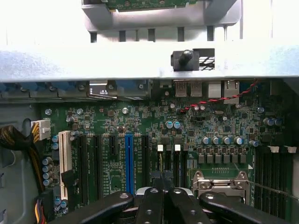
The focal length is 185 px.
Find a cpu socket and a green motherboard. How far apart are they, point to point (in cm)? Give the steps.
Cpu socket: at (219, 184), depth ≈ 23.1 cm
Green motherboard: at (140, 126), depth ≈ 23.4 cm
Difference across the image ≈ 12.4 cm
Depth difference = 23.4 − 23.1 = 0.3 cm
Distance = √(difference across the image² + depth difference²) = √(12.4² + 0.3²) = 12.4 cm
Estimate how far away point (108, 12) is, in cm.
21.9
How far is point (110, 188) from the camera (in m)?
0.240
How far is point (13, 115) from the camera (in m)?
0.200
